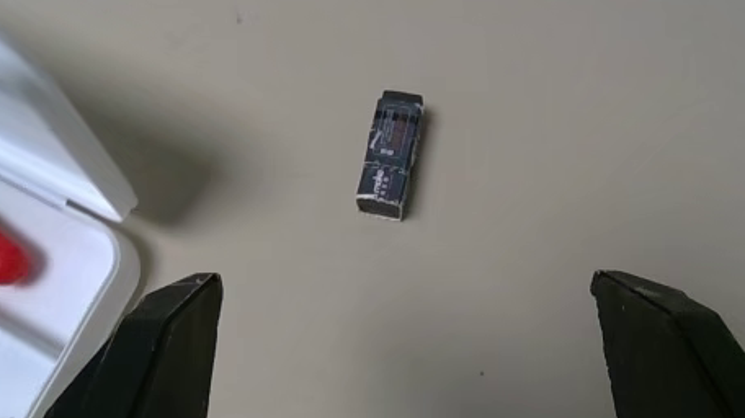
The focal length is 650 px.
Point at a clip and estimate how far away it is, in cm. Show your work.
Pixel: (391, 155)
Endpoints: (379, 214), (403, 93)
Span in pixels = √((403 − 379)² + (214 − 93)²) = 123 px
Real span ≈ 4.5 cm
Depth = focal length × real span ÷ span in pixels = 650 × 4.5 ÷ 123 = 23.8 cm
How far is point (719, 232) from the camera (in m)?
0.213
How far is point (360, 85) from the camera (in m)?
0.241
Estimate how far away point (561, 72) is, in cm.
23.3
